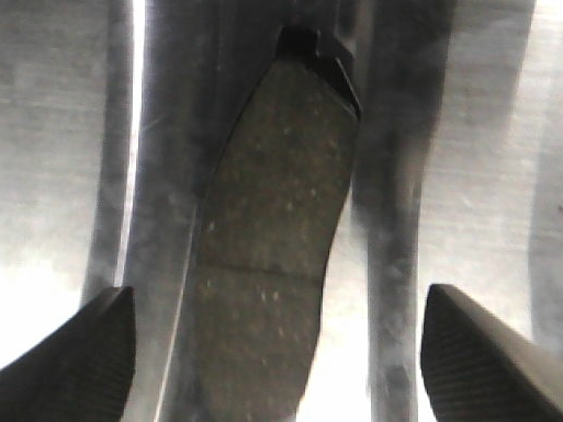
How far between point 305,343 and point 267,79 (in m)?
0.069

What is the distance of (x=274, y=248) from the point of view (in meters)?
0.136

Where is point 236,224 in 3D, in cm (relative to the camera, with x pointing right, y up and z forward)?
(-1.1, -0.3, 13.5)

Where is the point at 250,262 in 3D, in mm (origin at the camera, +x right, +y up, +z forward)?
(-8, -13, 137)

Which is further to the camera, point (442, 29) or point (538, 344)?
point (538, 344)

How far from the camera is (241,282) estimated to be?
13.9cm

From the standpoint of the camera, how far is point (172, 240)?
157mm

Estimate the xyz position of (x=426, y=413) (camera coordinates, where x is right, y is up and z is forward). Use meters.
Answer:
(0.043, -0.061, 0.166)

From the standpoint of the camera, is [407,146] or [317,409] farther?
[317,409]

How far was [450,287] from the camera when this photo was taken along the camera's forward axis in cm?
11.7

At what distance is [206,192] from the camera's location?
0.152m

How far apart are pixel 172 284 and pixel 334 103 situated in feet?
0.243

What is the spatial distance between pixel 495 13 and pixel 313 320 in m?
0.089

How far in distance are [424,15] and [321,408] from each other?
117mm

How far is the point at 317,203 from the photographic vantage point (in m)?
0.132

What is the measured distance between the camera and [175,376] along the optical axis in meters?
0.170

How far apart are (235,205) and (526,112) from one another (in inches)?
3.05

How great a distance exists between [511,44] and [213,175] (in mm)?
84

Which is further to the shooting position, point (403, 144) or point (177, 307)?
point (177, 307)

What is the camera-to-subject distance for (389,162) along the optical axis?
0.476ft

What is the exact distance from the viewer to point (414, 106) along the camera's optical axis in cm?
14.0
